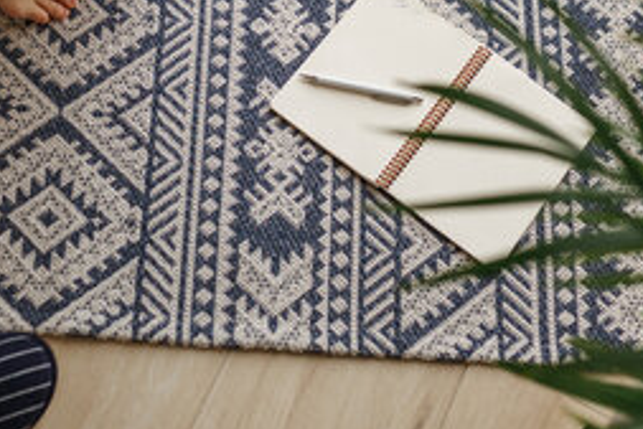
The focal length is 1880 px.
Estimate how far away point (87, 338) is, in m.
1.898
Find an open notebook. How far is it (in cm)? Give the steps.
Pixel: (415, 163)
Edges: (326, 36), (540, 206)
Size in the image = sqrt((540 - 326)^2 + (206 - 36)^2) = 273 px
Actual size ≈ 29.0 cm
Depth = focal length * actual size / size in the image = 1880 * 29.0 / 273 = 199.7 cm
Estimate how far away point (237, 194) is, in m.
1.960
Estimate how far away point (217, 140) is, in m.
1.981
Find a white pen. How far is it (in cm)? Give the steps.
Pixel: (364, 90)
Edges: (301, 74), (420, 102)
Size in the image = sqrt((420 - 301)^2 + (102 - 74)^2) = 122 px
Actual size ≈ 13.0 cm
Depth = focal length * actual size / size in the image = 1880 * 13.0 / 122 = 200.3 cm
